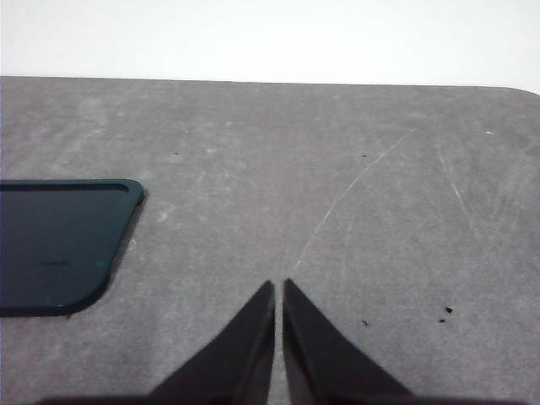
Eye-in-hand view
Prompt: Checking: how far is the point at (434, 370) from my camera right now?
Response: approximately 8.9 in

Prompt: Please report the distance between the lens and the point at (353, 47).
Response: approximately 26.0 in

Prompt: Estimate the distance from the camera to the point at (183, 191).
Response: approximately 15.0 in

